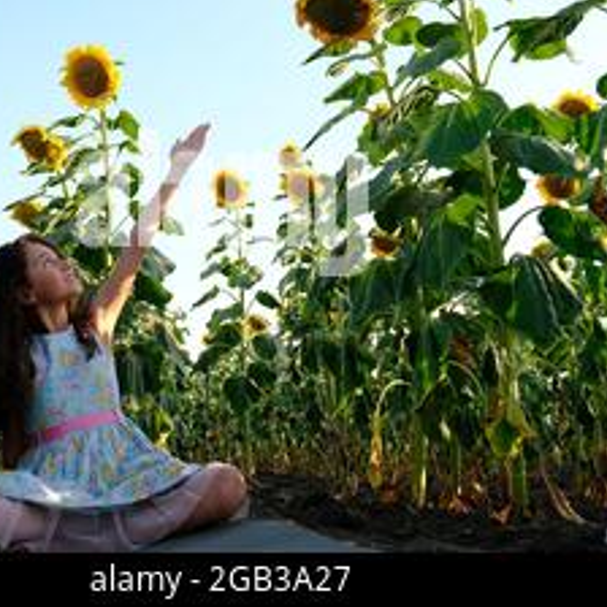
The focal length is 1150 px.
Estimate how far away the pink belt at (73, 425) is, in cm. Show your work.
Edges: (34, 438), (120, 412)
True span ≈ 25.3 cm
Span in pixels = √((120 − 34)² + (438 − 412)²) = 90 px
Distance = focal length × true span ÷ span in pixels = 1150 × 25.3 ÷ 90 = 323.3 cm
